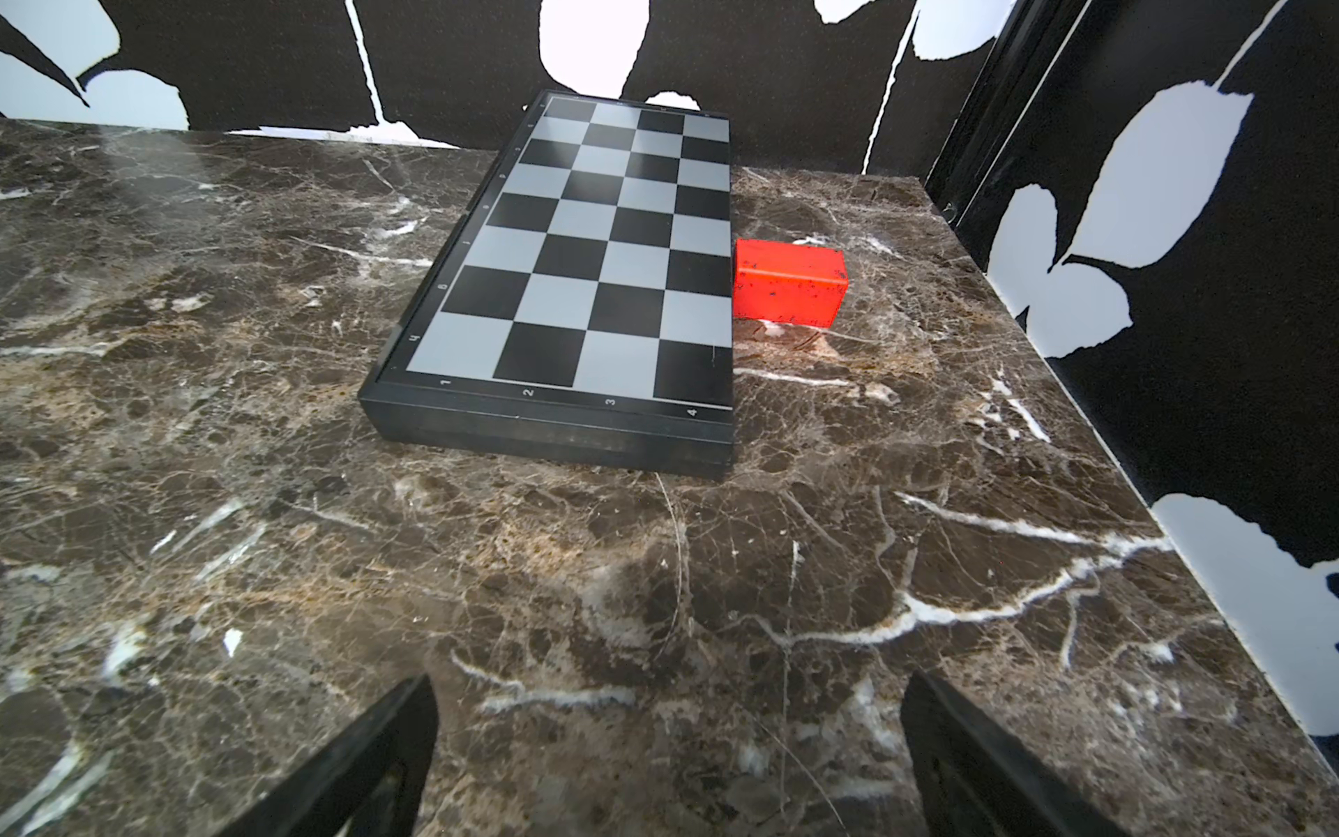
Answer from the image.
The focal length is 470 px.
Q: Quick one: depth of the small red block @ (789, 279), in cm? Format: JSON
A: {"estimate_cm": 24.2}
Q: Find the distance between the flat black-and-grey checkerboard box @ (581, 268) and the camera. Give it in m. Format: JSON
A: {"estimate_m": 0.228}
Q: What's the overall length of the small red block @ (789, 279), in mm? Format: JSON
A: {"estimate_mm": 58}
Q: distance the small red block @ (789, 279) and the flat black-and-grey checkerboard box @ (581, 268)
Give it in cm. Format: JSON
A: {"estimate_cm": 10.5}
